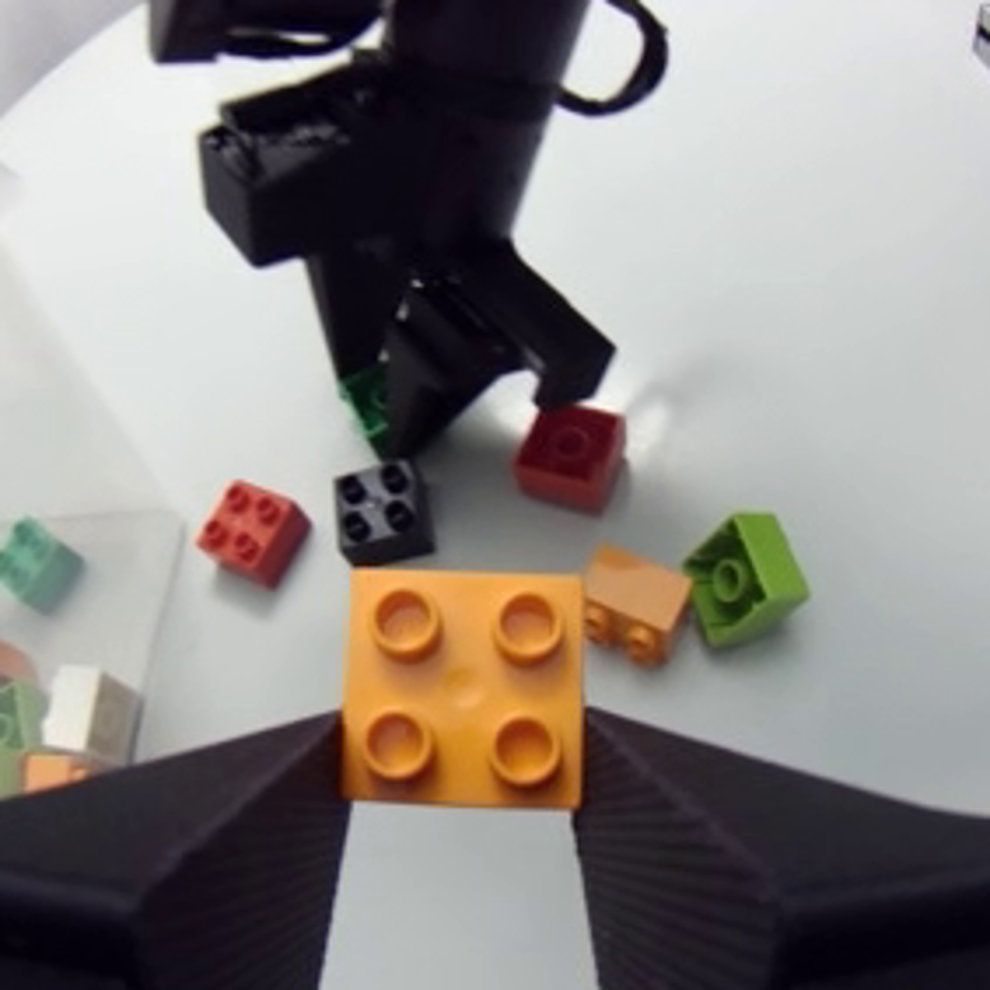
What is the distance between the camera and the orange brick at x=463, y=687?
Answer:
Around 95 mm
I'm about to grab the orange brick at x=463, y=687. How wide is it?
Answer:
Around 29 mm
